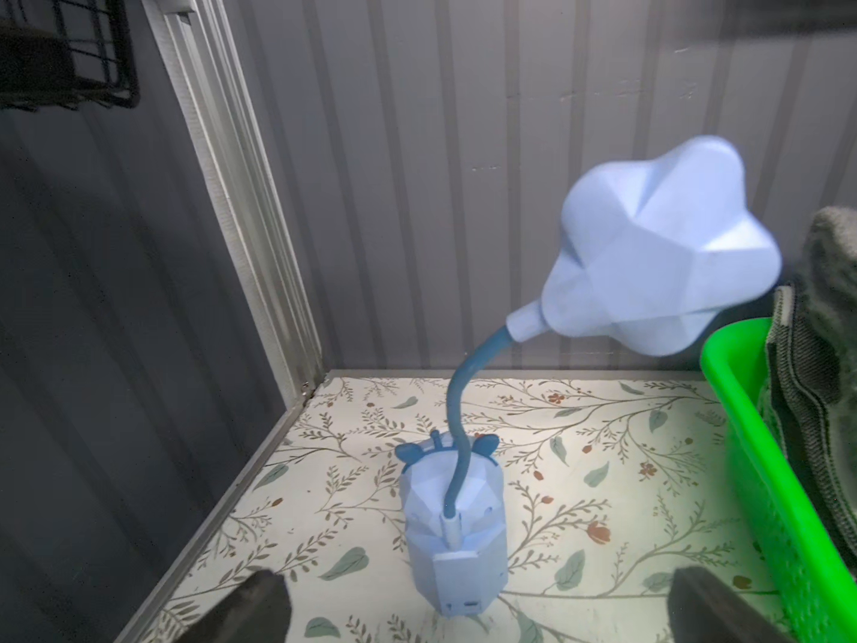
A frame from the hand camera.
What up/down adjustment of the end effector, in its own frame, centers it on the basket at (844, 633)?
Down 5.4 cm

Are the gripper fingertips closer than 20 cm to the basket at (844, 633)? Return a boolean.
True

